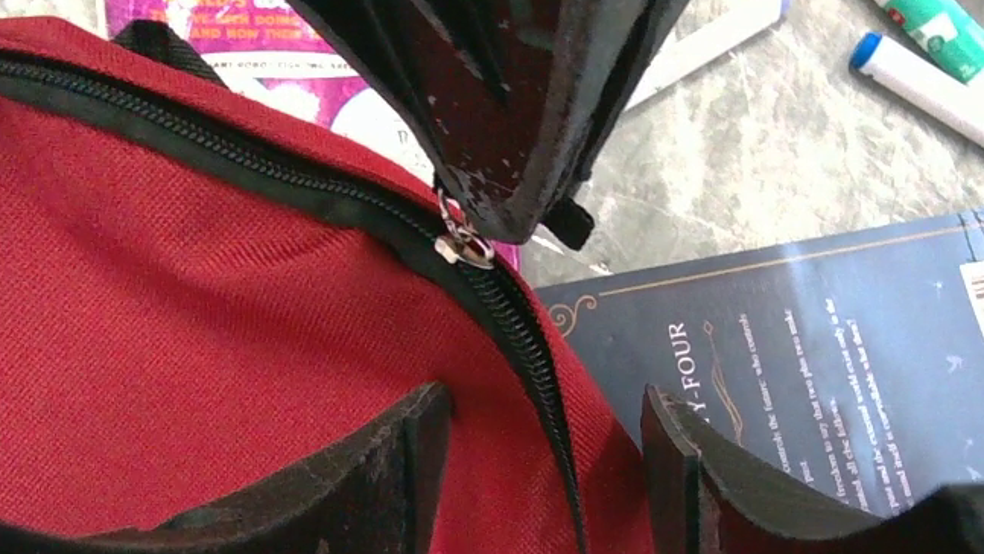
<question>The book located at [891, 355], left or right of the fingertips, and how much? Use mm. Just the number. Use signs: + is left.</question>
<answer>-120</answer>
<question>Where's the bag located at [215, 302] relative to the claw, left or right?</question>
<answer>left</answer>
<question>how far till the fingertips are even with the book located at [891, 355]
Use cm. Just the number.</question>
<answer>6</answer>
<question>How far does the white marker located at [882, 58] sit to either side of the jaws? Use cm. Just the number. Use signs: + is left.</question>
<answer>-13</answer>
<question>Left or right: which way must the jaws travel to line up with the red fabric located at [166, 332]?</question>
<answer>left</answer>
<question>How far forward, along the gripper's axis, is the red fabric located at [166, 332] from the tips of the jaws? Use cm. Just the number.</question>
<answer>2</answer>
